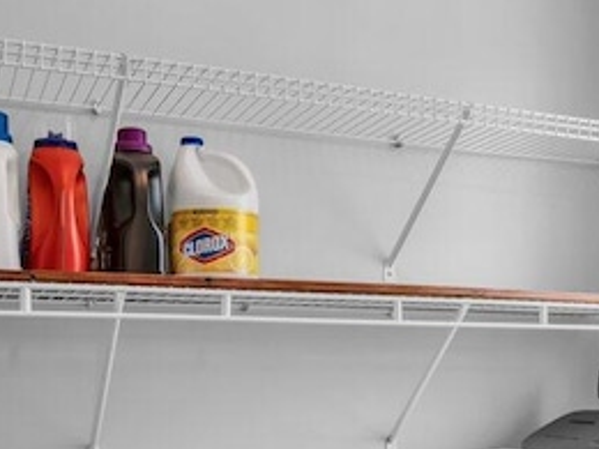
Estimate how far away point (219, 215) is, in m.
1.684
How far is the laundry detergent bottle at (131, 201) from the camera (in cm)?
169.1
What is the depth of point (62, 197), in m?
1.605
